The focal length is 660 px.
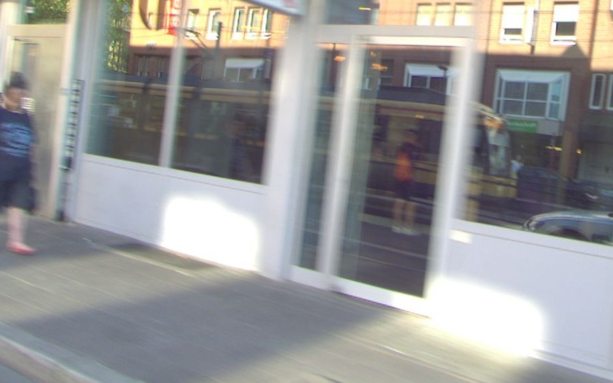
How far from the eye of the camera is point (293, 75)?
610 cm

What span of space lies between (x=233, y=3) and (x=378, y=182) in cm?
973

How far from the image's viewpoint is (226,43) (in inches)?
387

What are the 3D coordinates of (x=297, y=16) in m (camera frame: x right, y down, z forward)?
(-0.08, -1.52, 5.95)

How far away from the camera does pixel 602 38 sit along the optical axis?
945cm

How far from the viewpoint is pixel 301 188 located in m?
6.12

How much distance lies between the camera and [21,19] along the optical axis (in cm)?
912

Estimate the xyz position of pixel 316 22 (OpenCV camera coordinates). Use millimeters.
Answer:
(100, -1496, 6026)

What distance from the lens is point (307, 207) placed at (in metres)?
6.29

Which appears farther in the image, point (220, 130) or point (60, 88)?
point (220, 130)

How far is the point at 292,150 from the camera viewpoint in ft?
20.1

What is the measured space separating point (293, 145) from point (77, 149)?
334cm

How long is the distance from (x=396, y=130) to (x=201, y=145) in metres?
5.42

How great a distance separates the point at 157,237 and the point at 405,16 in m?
3.98

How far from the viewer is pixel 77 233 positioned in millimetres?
7989

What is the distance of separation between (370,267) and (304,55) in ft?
10.0

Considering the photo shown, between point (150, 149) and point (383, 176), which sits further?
point (383, 176)

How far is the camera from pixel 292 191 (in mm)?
6137

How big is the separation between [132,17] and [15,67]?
1729mm

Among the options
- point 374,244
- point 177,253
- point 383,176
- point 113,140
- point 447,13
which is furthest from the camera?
point 383,176

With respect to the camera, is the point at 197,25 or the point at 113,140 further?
the point at 197,25

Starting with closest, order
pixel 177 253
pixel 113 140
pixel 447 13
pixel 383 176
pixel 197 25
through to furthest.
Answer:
1. pixel 177 253
2. pixel 447 13
3. pixel 113 140
4. pixel 197 25
5. pixel 383 176

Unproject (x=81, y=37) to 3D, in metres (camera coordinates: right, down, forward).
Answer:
(-2.65, -1.77, 8.15)
